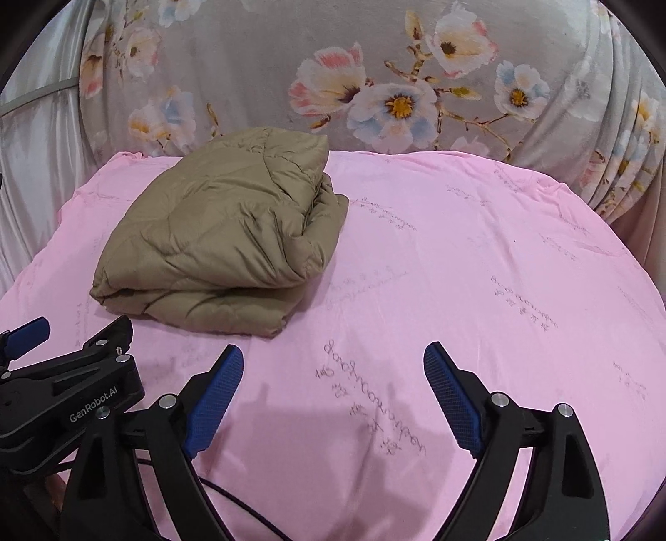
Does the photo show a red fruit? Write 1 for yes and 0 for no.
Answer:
0
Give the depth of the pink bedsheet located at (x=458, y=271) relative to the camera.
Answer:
about 28.3cm
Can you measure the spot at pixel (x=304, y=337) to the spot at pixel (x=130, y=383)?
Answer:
about 14.9cm
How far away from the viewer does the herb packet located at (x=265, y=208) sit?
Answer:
I can't see the herb packet here.
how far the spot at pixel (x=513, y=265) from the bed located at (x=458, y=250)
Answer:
about 8.4cm
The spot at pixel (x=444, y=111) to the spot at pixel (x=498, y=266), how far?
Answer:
about 42.9cm
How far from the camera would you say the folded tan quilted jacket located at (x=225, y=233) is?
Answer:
about 18.3cm
